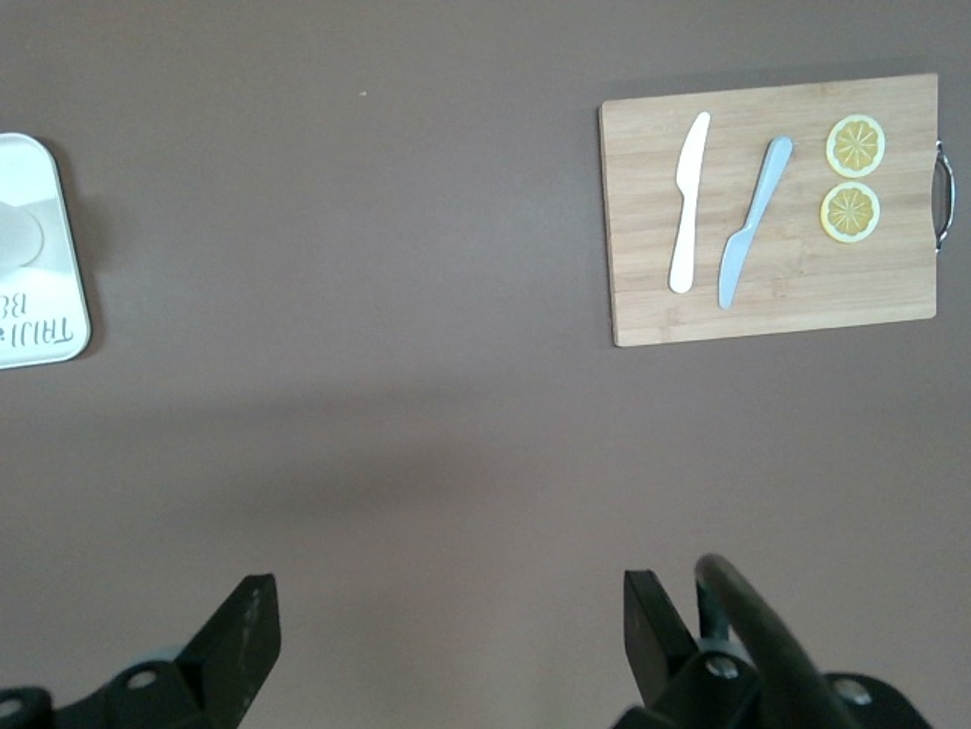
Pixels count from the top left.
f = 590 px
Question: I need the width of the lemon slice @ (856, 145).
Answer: About 2.3 inches.

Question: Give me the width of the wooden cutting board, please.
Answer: About 12.8 inches.

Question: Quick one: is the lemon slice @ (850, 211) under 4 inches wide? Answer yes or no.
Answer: Yes.

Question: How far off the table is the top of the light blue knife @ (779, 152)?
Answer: About 0.7 inches.

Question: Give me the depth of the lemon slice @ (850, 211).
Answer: About 22.8 inches.

